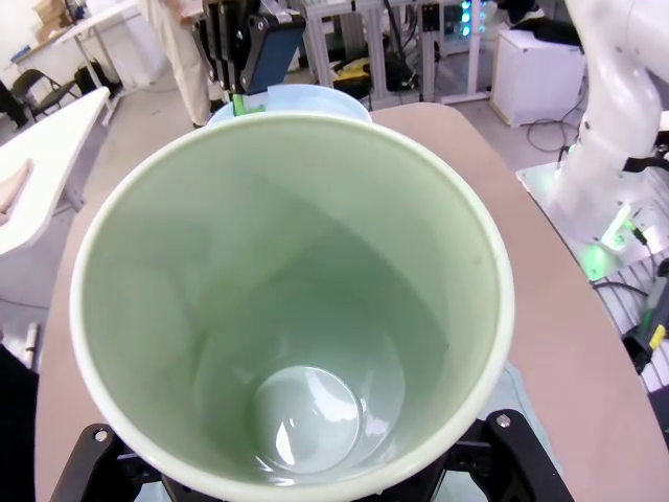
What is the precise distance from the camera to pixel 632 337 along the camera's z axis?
360 mm

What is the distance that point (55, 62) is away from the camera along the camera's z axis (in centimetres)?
243.1

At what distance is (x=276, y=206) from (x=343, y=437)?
112 millimetres

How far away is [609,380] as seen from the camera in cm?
25.4

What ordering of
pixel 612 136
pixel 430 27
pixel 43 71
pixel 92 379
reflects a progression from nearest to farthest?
1. pixel 92 379
2. pixel 612 136
3. pixel 430 27
4. pixel 43 71

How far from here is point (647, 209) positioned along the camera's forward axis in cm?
44.6

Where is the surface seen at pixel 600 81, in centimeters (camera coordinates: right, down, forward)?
(33.8, -22.0, 34.4)

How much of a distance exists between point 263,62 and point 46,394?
400 millimetres

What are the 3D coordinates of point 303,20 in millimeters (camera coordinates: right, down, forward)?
(-13, -138, 189)

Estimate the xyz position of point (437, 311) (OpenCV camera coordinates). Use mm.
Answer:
(34, 16, 113)

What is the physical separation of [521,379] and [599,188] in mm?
332

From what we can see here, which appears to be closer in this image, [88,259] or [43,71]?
[88,259]

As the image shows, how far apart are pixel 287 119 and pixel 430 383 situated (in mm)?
92

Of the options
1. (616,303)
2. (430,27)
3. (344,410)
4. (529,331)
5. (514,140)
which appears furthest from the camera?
(514,140)

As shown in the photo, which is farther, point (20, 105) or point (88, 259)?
point (20, 105)

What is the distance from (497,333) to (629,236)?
1.870ft

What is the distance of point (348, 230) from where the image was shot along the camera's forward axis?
12.4 centimetres

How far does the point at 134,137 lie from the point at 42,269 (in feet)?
3.838

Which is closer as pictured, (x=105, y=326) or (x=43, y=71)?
(x=105, y=326)

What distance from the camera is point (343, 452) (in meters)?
0.160

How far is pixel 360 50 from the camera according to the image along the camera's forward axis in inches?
81.78

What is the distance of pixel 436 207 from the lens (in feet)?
0.325

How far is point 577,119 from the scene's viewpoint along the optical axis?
5.873 feet
